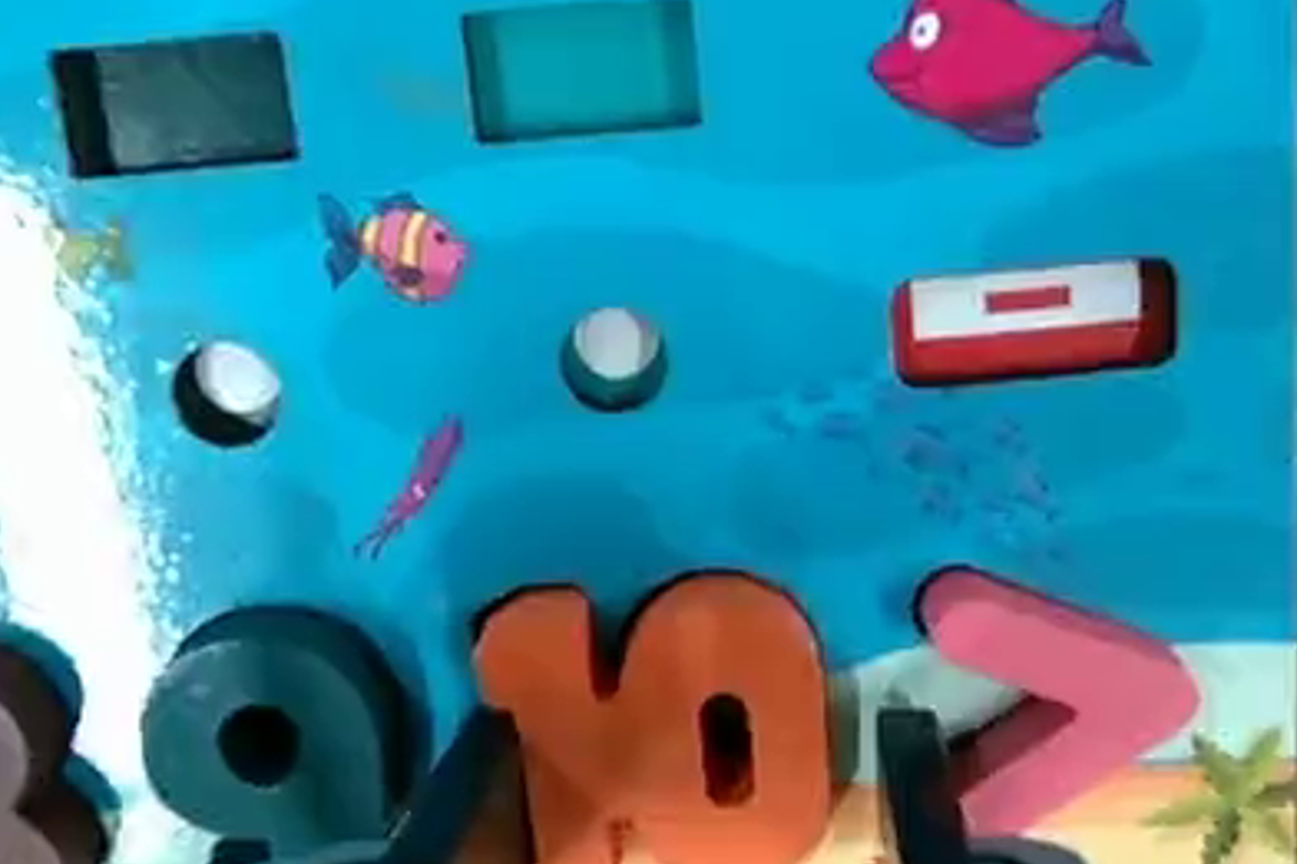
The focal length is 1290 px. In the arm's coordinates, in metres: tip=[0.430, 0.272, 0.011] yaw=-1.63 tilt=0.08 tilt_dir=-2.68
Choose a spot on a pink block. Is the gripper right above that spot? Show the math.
Pink block: at (1106, 686)
Spot straight below the gripper: (714, 762)
Gap right in the picture ≈ 0.048 m
Gap up in the picture ≈ 0.009 m
Picture right, in the arm's axes = (cos(yaw), sin(yaw)) = (cos(-1.63), sin(-1.63)) = (-0.059, -0.998)
Picture up, in the arm's axes = (-sin(yaw), cos(yaw)) = (0.998, -0.059)
Move = gap right · picture right + gap up · picture up = 0.048 · (-0.059, -0.998) + 0.009 · (0.998, -0.059) = (0.006, -0.048) m
New position = tip + move = (0.430, 0.272) + (0.006, -0.048) = (0.436, 0.224) m
Distance to move = √(0.006² + (-0.048)²) = 0.048 m
Lined up (within 0.02 m)? 0.048 ≥ 0.02, so no
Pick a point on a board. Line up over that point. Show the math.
Board: at (372, 259)
Spot straight below the gripper: (714, 762)
Gap right in the picture ≈ -0.039 m
Gap up in the picture ≈ 0.062 m
Picture right, in the arm's axes = (cos(yaw), sin(yaw)) = (cos(-1.63), sin(-1.63)) = (-0.059, -0.998)
Picture up, in the arm's axes = (-sin(yaw), cos(yaw)) = (0.998, -0.059)
Move = gap right · picture right + gap up · picture up = -0.039 · (-0.059, -0.998) + 0.062 · (0.998, -0.059) = (0.064, 0.035) m
New position = tip + move = (0.430, 0.272) + (0.064, 0.035) = (0.494, 0.307) m
Distance to move = √(0.064² + 0.035²) = 0.073 m
Already lined up (within 0.02 m)? 0.073 ≥ 0.02, so no
